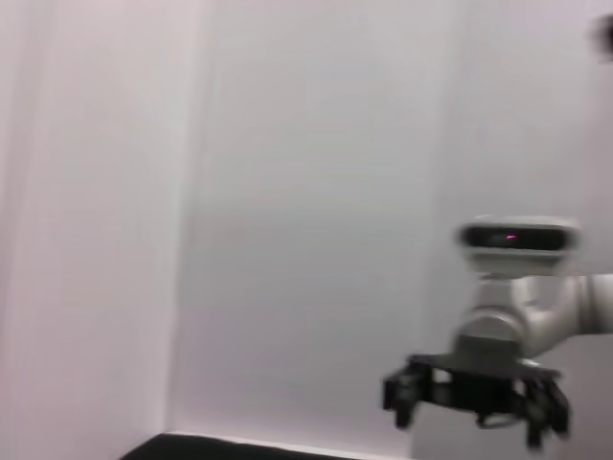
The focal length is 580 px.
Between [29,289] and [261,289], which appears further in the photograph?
[261,289]

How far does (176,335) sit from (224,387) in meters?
0.111

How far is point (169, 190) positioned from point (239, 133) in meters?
0.144

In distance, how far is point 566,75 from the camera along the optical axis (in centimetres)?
91.2

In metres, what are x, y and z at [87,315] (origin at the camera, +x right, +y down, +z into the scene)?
(-0.259, 0.102, 0.717)

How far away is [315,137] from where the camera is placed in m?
0.910

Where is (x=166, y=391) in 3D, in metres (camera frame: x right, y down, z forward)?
(-0.210, 0.250, 0.923)

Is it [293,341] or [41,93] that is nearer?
[41,93]

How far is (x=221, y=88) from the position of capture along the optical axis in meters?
0.925

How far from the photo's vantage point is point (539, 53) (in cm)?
91.5

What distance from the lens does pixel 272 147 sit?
91.8cm

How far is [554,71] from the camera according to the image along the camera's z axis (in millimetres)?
913

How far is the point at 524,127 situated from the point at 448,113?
118 millimetres

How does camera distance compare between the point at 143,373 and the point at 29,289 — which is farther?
the point at 143,373

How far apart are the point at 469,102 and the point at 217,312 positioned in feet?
1.696

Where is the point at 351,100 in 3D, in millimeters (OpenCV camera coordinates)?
(80, -205, 903)

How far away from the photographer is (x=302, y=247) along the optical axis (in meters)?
0.911

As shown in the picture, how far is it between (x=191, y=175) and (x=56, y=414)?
0.405 meters

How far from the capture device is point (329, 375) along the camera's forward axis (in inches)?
35.53

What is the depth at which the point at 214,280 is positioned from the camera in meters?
0.925

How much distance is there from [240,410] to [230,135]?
1.420 ft
